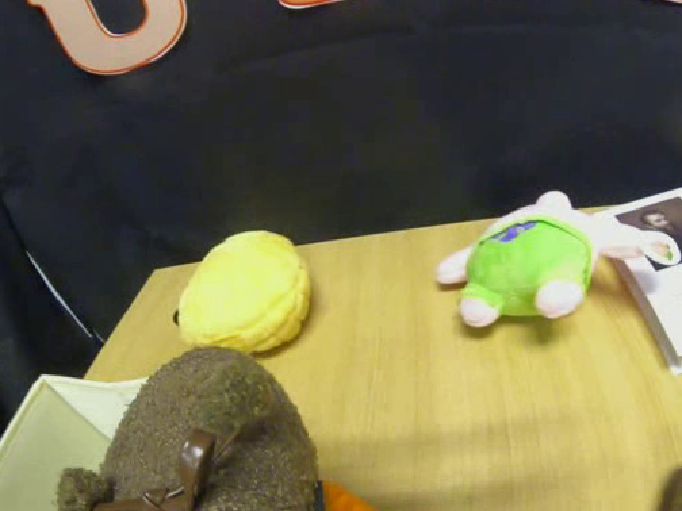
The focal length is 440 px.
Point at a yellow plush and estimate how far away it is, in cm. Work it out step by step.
Location: (249, 288)
Edge pixels: (183, 292), (309, 292)
Size in pixels = 309 − 183 = 126 px
Physical size ≈ 14.3 cm
Distance from the camera = focal length × physical size ÷ size in pixels = 440 × 14.3 ÷ 126 = 49.9 cm
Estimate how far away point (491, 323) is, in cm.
44.7
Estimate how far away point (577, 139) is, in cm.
54.6
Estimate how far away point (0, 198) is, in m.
0.765
